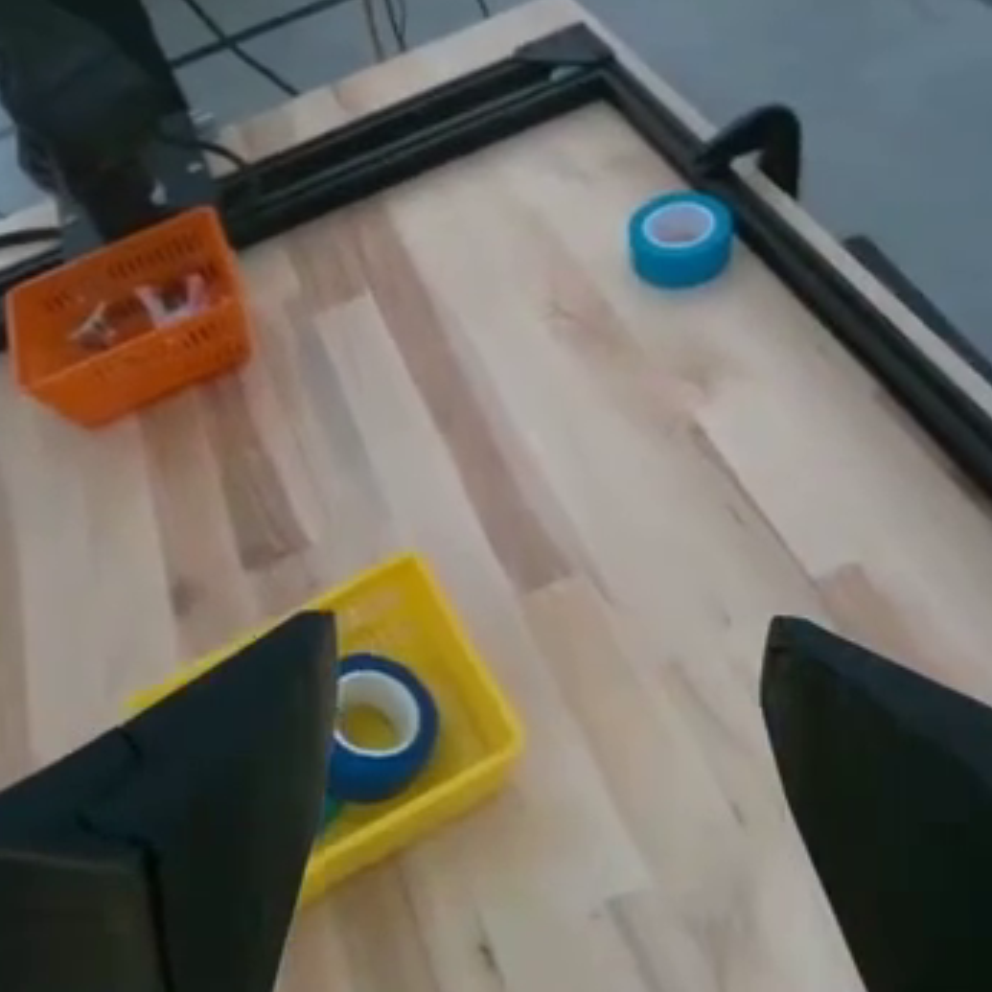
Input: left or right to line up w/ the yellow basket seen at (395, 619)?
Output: Left.
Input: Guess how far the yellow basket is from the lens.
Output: 45.1 cm.
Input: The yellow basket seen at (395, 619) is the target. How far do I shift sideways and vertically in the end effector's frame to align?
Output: Left 4.4 cm / down 16.0 cm.
